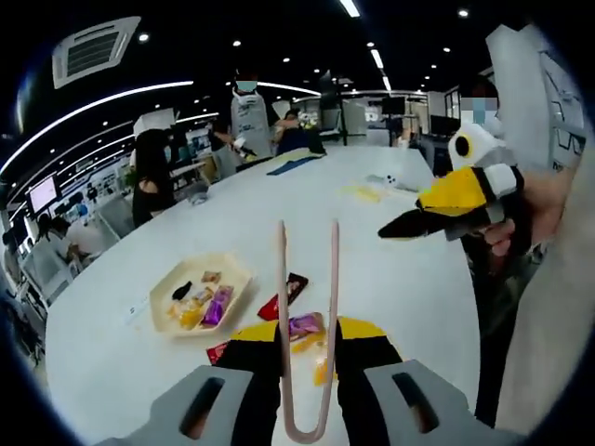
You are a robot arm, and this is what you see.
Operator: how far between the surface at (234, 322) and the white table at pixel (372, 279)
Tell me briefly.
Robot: Straight line: 23.3 centimeters.
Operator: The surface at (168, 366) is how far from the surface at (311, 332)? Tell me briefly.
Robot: Looks like 22.8 centimeters.
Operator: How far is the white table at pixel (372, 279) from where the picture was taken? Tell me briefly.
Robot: Depth: 30.9 centimeters.
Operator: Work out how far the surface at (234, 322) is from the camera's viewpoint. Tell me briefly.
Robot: About 26.6 centimeters.
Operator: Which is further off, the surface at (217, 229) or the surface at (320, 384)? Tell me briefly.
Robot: I'd go with the surface at (217, 229).
